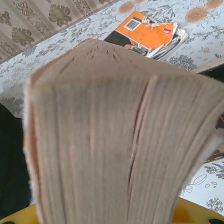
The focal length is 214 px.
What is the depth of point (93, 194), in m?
0.053
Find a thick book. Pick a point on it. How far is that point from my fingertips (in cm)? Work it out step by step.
Where the fingertips would meet: at (110, 195), depth ~ 9.3 cm
Thick book: at (117, 148), depth ~ 5.2 cm
Ahead = object depth - fingertip depth = 5.2 - 9.3 = -4.1 cm
Right of the fingertips ~ 0.1 cm
Down from the fingertips ~ -2.7 cm
Total distance = sqrt(ahead**2 + right**2 + down**2) = sqrt((-4.1)**2 + 0.1**2 + (-2.7)**2) = 4.9 cm
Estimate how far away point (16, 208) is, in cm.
35.2
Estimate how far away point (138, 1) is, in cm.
51.0
